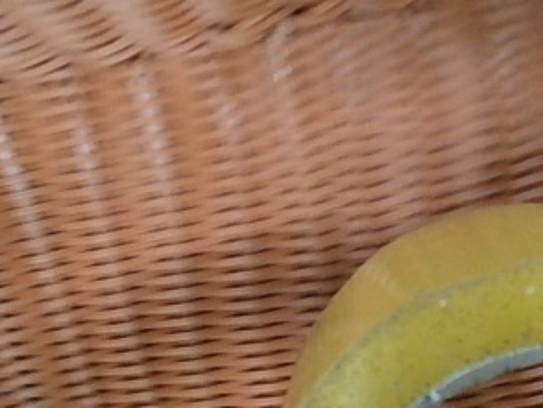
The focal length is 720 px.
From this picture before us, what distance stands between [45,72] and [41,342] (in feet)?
0.301

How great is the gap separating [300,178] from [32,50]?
9.0cm

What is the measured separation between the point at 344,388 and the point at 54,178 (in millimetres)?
156

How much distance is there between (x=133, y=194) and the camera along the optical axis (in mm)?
244

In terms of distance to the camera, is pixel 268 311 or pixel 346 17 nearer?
pixel 346 17

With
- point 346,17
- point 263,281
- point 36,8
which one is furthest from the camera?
point 263,281

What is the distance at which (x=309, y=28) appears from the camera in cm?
22.9

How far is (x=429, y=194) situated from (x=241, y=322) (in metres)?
0.078

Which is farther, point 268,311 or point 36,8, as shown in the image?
point 268,311

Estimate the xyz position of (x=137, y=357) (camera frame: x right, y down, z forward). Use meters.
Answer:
(-0.046, 0.054, 0.256)

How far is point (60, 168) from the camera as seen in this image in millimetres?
244

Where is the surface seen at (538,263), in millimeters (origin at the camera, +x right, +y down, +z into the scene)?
(43, 10, 111)

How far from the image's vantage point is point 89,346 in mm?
256

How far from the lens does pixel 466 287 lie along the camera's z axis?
0.112 m

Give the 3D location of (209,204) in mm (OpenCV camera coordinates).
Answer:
(-20, 0, 243)

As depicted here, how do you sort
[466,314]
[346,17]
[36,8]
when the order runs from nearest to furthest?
1. [466,314]
2. [36,8]
3. [346,17]

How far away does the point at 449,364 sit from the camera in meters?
0.115

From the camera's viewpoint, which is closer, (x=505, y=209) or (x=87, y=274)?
(x=505, y=209)

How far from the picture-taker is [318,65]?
23.2 centimetres

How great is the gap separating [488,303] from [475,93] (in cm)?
13.2

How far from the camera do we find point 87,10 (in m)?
0.207

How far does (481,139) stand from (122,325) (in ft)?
0.452

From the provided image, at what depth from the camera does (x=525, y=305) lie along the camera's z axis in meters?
0.111
